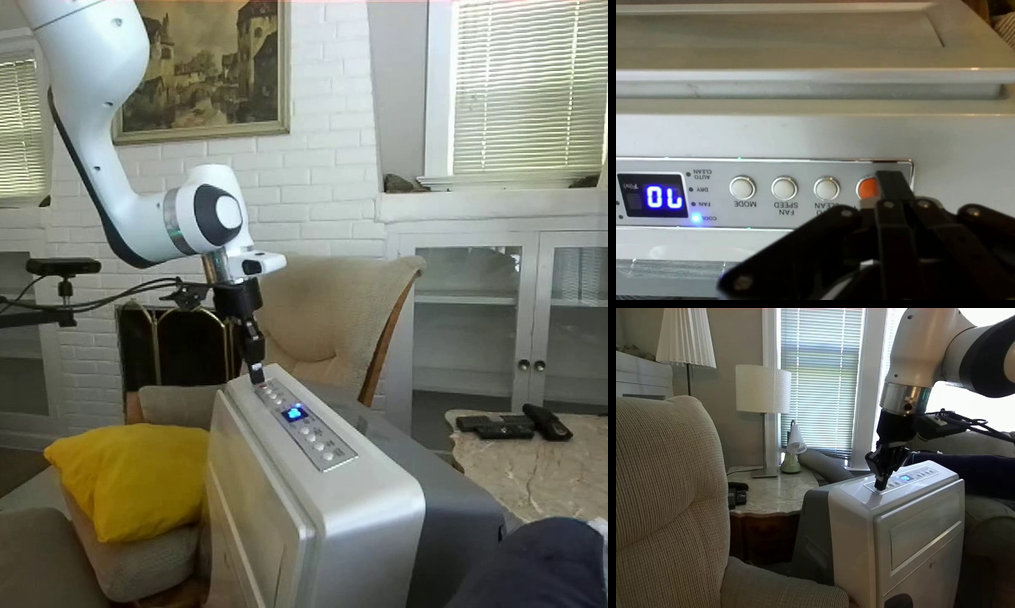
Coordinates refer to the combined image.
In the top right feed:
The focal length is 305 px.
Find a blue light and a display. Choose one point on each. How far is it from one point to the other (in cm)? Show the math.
Blue light: pixel (696, 218), depth ≈ 19.4 cm
Display: pixel (652, 196), depth ≈ 19.1 cm
Difference across the image ≈ 3.0 cm
Depth difference = 19.4 − 19.1 = 0.3 cm
Total distance = √(difference across the image² + depth difference²) = √(3.0² + 0.3²) = 3.0 cm
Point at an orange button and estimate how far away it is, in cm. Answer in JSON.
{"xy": [867, 188], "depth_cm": 18.3}
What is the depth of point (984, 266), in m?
0.08
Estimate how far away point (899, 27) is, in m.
0.23
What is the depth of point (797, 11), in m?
0.27
